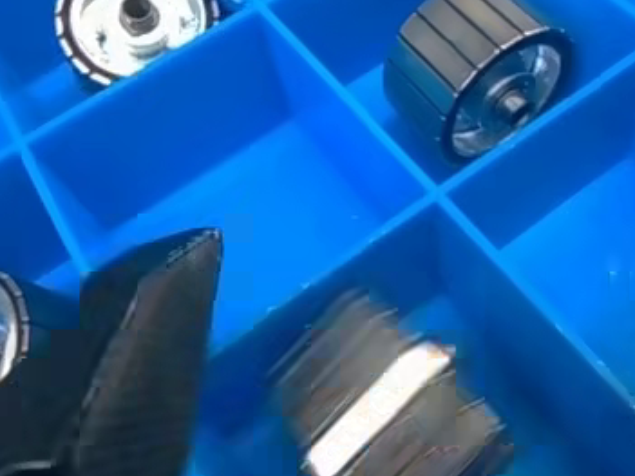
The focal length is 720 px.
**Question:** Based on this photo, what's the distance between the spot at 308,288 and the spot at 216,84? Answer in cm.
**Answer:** 5.4cm

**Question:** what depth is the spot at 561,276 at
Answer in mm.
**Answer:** It's 133mm away.

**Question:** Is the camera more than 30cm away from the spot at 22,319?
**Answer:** Nope

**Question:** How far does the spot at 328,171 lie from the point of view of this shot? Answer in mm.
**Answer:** Somewhere near 154mm.

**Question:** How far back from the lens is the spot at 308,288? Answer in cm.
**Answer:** 10.8cm.

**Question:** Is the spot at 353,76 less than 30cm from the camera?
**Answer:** Yep

